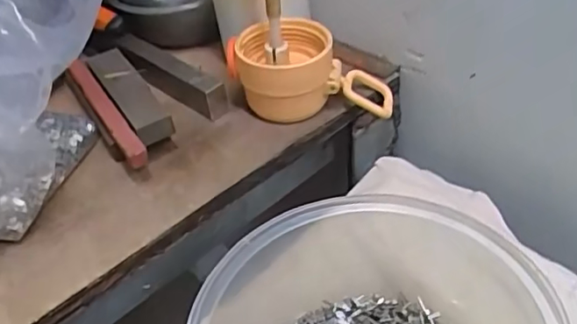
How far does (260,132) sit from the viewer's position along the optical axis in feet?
1.27

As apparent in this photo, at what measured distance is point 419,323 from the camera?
0.900 feet

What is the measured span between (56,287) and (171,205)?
0.263ft

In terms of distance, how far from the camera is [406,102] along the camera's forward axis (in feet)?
1.43

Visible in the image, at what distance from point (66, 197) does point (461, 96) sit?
0.27 meters

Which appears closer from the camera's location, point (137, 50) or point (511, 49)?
point (511, 49)

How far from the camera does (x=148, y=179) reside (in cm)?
36.6

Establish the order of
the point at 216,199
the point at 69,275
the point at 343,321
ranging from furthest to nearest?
1. the point at 216,199
2. the point at 69,275
3. the point at 343,321

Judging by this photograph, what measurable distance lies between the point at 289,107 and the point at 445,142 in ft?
0.42

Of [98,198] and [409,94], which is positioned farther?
[409,94]

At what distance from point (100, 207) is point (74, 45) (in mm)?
100

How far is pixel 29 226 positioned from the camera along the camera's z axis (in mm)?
331

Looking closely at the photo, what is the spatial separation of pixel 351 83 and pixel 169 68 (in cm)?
13.1

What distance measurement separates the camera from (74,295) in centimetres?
30.3

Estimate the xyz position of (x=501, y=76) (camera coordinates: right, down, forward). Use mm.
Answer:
(142, -57, 383)

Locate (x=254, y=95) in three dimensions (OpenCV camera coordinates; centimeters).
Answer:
(-2.3, -4.4, 38.2)

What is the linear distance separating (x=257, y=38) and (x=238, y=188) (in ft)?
0.35

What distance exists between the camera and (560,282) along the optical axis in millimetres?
318

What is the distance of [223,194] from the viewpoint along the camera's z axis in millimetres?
352

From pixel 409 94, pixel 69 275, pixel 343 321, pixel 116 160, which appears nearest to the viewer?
pixel 343 321

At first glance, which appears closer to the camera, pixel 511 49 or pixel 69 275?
pixel 69 275

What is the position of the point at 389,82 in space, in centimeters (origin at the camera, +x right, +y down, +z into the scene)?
(7.3, -5.7, 41.5)

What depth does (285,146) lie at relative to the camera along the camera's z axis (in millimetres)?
373
